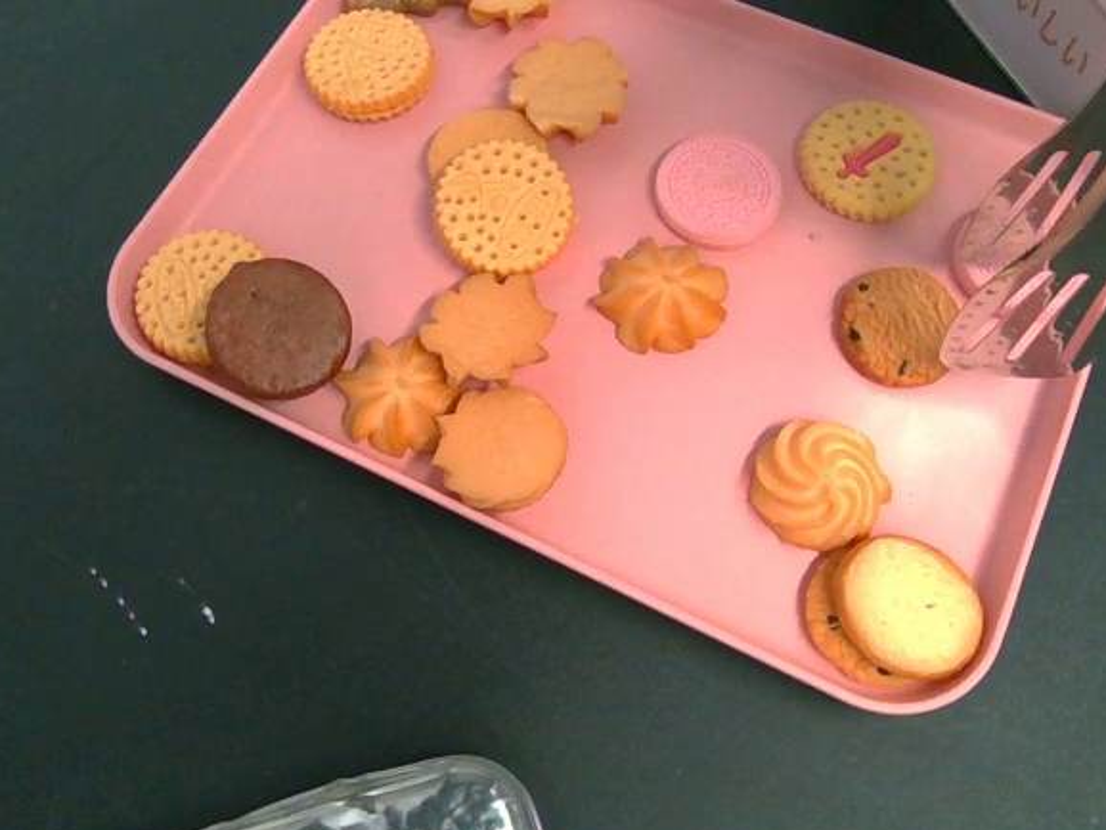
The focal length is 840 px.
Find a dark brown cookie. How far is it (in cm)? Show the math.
Location: (278, 310)
Opposite edges: (205, 328), (351, 328)
Apparent span = 351 - 205 = 146 px
Physical span ~ 4.3 cm
Depth = focal length * physical span / apparent span = 840 * 4.3 / 146 = 24.7 cm
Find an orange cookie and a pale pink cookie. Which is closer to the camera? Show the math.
Orange cookie: pixel (502, 435), depth ~ 25.3 cm
Pale pink cookie: pixel (716, 182), depth ~ 29.1 cm
Comparison: 25.3 < 29.1
Closer to the camera: orange cookie
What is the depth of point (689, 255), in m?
0.280
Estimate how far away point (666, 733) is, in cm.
24.2
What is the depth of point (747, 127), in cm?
30.3
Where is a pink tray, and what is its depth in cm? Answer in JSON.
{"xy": [299, 180], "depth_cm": 30.2}
